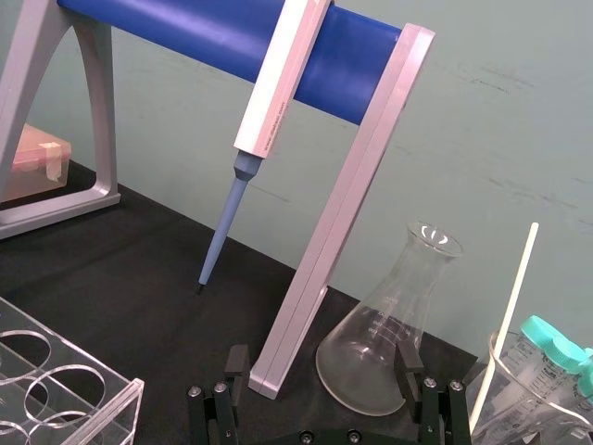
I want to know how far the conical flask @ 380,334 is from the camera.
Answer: Maybe 0.267 metres.
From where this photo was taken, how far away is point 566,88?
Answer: About 0.511 metres.
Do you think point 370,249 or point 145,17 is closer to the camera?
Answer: That would be point 145,17.
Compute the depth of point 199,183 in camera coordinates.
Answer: Looks like 0.769 metres.
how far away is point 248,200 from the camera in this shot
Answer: It's roughly 0.742 metres from the lens.
